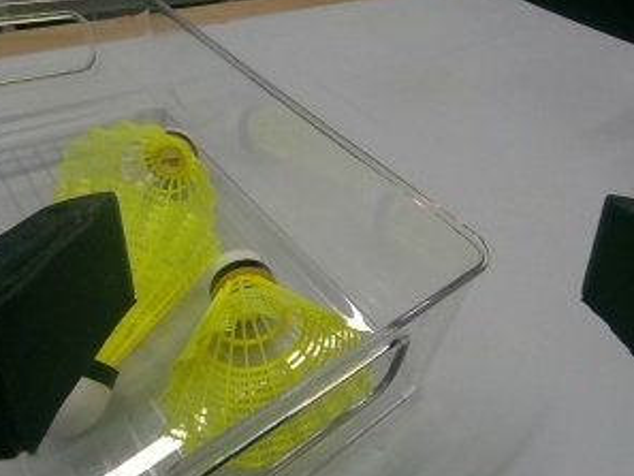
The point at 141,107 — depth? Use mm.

318 millimetres.

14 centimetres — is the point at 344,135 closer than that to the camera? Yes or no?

No.

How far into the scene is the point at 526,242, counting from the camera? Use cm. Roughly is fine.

26 centimetres.

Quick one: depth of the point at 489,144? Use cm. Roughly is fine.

33 centimetres.

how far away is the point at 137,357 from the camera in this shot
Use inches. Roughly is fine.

7 inches.

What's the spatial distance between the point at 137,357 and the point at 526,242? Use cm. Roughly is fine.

21 centimetres.

